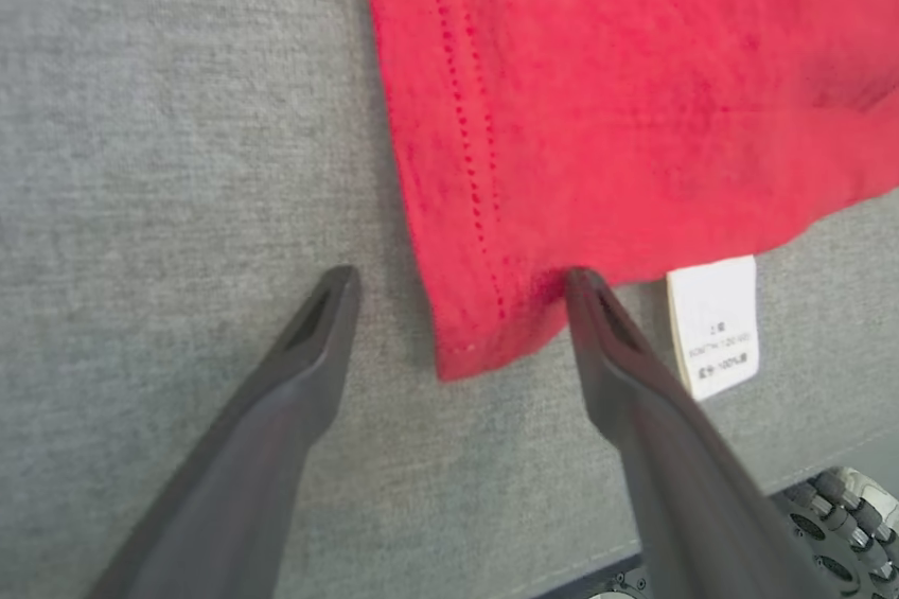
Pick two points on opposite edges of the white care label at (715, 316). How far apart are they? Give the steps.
Physical span ~ 3.3 cm
Edges: (709, 264), (724, 390)
Apparent span = sqrt((724 - 709)**2 + (390 - 264)**2) = 127 px
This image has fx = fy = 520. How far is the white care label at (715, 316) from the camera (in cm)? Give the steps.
Depth = focal length * physical span / apparent span = 520 * 3.3 / 127 = 13.5 cm
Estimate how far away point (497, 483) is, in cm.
11.1
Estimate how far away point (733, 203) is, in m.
0.12
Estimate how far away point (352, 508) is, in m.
0.10
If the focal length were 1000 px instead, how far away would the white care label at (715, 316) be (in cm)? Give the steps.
Depth = focal length * physical span / apparent span = 1000 * 3.3 / 127 = 26.0 cm
